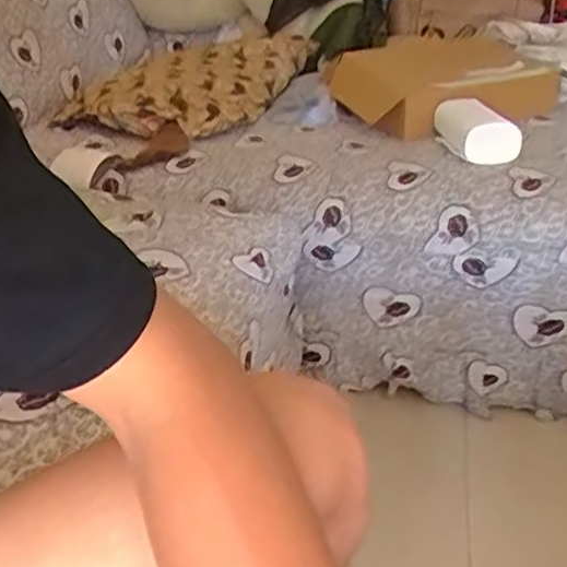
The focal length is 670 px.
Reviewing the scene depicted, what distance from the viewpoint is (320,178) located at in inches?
42.83

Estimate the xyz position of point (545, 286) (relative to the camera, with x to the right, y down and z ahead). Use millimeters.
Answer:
(382, 5, 977)

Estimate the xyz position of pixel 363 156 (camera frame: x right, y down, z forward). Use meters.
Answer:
(0.138, -0.220, 1.153)

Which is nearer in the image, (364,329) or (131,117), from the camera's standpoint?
(364,329)

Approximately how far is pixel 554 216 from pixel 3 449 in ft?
2.54

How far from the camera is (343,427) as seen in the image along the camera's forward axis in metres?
0.34

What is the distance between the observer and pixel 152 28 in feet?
5.92

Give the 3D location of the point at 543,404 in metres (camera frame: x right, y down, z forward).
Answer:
(0.429, 0.200, 1.109)

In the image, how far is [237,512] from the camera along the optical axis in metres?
0.25

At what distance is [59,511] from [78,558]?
0.02 meters

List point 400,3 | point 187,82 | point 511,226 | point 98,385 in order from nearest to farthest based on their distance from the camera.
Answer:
point 98,385
point 511,226
point 187,82
point 400,3

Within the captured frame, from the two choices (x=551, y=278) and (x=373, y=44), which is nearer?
(x=551, y=278)

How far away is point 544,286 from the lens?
979 mm

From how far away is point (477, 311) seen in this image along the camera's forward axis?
1.04 metres

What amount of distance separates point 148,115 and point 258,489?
1074 mm

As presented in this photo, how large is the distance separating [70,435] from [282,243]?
1.541 feet

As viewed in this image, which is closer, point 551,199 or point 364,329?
point 551,199

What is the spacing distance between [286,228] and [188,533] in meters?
0.74

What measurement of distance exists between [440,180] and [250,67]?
2.257ft

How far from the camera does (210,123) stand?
125.3cm

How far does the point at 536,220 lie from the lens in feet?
3.16

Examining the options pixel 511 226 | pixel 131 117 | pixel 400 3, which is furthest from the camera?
pixel 400 3

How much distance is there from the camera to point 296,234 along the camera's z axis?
3.180 feet
